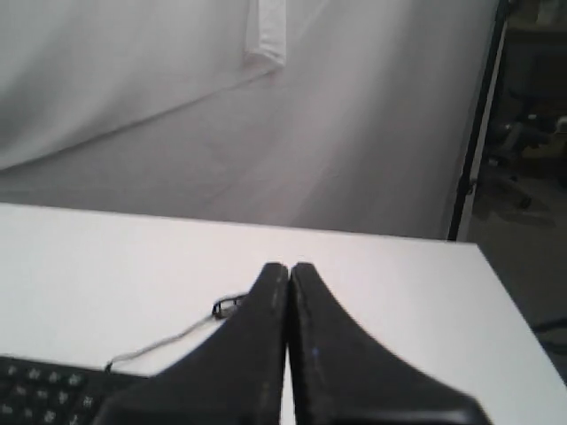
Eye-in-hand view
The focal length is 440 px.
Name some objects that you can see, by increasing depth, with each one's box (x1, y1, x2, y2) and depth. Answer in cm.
1. black keyboard: [0, 357, 145, 425]; 39.3 cm
2. gray cable: [105, 314, 215, 372]; 46.7 cm
3. gray fabric curtain: [0, 0, 496, 238]; 111.1 cm

